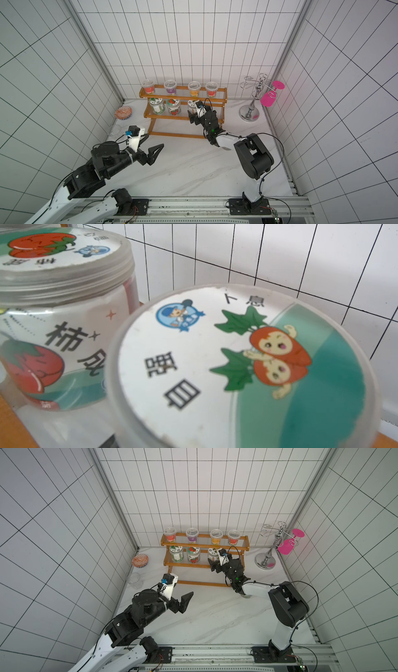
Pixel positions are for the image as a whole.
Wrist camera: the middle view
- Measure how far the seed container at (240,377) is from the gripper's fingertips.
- Close to 5 cm.
